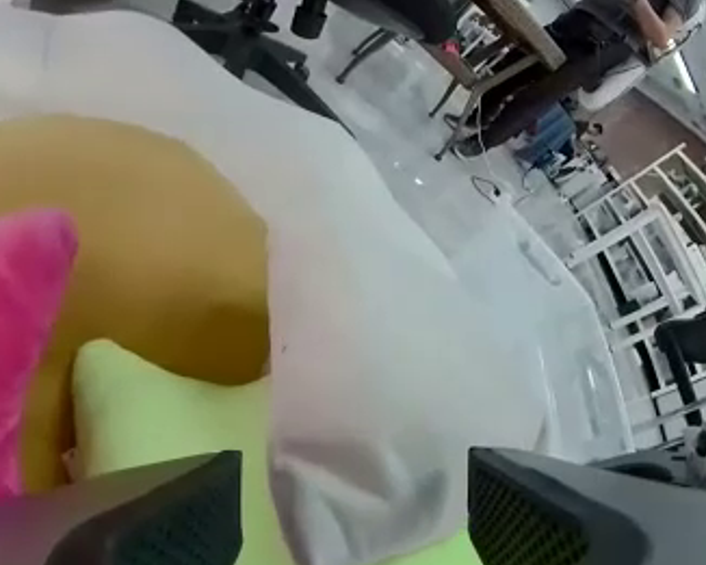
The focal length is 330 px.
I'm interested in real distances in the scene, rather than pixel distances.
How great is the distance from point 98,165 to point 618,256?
499.5 cm

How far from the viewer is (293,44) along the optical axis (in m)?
1.11

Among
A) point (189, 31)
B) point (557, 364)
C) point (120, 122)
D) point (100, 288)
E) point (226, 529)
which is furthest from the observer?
point (557, 364)

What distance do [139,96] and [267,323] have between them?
254mm

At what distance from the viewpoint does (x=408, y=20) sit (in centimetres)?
40.6

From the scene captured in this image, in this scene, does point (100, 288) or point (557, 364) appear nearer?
point (100, 288)

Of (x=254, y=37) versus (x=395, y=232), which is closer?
(x=395, y=232)

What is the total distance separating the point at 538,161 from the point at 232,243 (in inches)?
140.08

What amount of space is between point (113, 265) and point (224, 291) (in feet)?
0.28

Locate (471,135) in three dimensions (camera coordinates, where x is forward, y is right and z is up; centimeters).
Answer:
(165.0, 64.6, 81.8)

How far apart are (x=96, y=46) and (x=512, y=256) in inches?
30.71

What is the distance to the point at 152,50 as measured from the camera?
277 millimetres

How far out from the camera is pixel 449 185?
131.5 centimetres

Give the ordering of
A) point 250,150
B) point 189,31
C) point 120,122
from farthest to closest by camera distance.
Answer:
point 189,31
point 250,150
point 120,122

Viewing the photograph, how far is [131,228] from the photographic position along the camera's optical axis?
0.724 feet

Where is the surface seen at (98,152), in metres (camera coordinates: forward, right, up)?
(0.222, -0.211, 0.108)

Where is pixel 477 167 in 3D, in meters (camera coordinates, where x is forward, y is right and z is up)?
(1.757, 0.717, 0.669)

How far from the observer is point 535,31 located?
0.87 metres

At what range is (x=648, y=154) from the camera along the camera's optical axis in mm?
3760

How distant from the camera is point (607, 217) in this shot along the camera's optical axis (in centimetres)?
393.2

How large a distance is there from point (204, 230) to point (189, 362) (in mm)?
109

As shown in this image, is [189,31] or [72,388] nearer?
[72,388]

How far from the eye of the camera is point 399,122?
1.34 m
